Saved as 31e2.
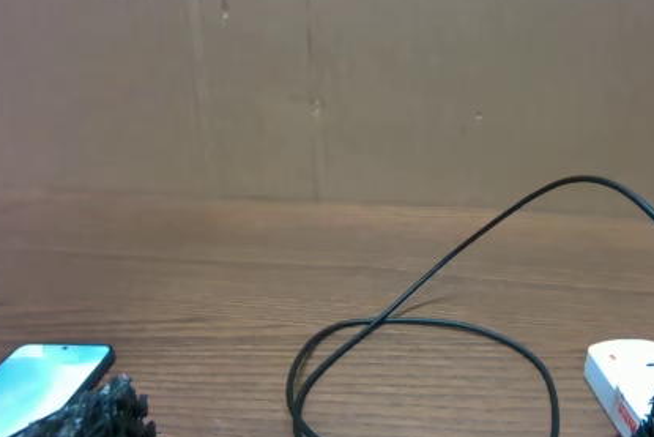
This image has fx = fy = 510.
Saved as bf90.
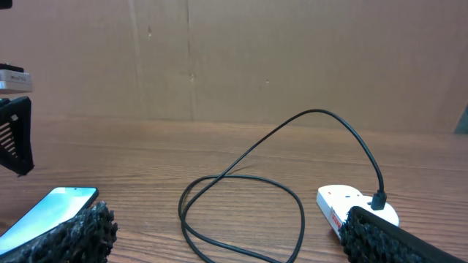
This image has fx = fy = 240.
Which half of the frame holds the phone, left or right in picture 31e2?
left
